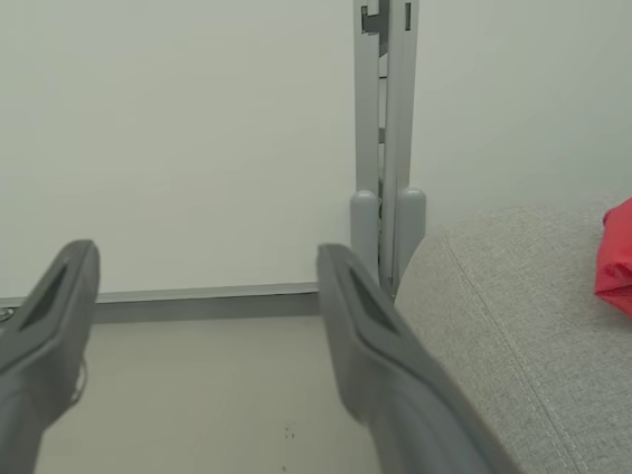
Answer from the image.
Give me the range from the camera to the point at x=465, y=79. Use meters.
0.792 meters

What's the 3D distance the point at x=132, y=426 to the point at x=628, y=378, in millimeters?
611 millimeters

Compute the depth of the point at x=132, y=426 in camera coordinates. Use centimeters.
74.7 centimeters

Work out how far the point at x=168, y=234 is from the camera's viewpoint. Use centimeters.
86.3 centimeters

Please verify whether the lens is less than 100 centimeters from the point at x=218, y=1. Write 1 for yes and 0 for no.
1

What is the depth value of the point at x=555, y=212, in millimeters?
515 millimeters

